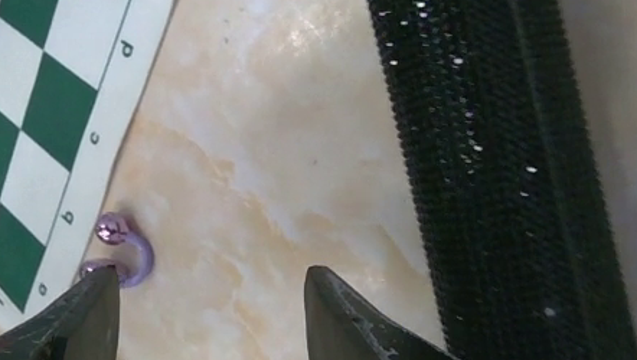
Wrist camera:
viewer distance to point (58, 340) = 9.0 cm
point (600, 212)/point (134, 23) farther from lens = point (134, 23)
measured depth of point (176, 166) = 21.8 cm
point (376, 206) camera distance = 18.5 cm
